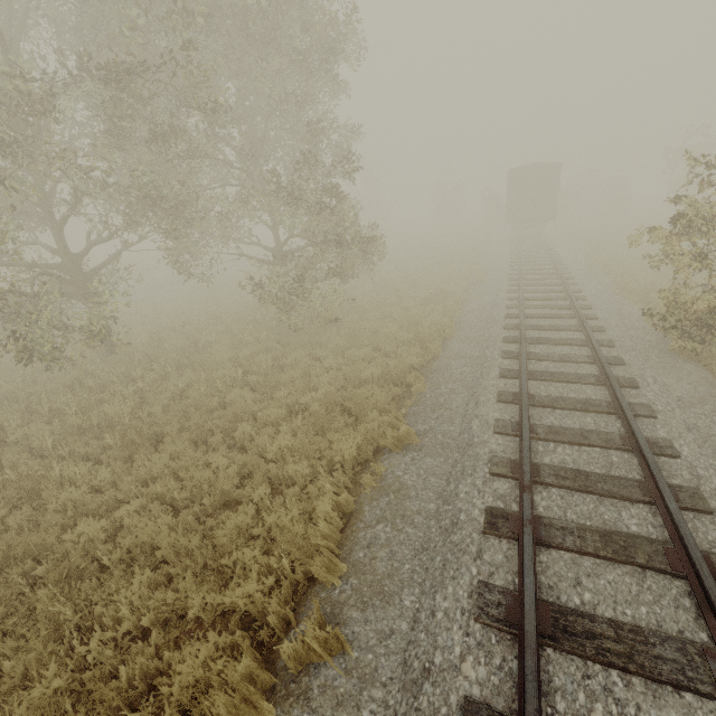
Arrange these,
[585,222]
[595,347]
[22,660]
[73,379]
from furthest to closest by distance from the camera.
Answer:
1. [585,222]
2. [73,379]
3. [595,347]
4. [22,660]

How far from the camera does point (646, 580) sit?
3.65 metres

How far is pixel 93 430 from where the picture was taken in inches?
325

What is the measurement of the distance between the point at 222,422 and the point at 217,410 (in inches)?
34.1

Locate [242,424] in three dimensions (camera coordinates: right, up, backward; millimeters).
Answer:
(-2481, -1426, -7672)

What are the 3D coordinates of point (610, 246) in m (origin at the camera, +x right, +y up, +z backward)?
(14.81, 6.53, -21.02)

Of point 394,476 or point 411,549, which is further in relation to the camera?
point 394,476

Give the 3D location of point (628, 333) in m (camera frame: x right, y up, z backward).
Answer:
(7.22, 0.64, -9.57)

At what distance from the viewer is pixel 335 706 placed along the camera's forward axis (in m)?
3.10

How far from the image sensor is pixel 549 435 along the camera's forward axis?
578 cm

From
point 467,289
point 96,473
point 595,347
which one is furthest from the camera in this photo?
point 467,289

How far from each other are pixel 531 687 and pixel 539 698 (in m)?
0.18

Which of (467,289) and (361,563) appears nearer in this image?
(361,563)

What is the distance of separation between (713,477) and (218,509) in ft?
23.7

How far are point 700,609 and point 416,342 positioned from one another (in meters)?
8.22

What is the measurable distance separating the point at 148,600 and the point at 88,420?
5346 mm

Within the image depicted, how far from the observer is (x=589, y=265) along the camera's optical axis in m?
15.8

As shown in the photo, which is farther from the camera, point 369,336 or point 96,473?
point 369,336

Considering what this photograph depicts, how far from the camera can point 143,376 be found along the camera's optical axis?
35.0 feet

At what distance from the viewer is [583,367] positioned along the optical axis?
785cm
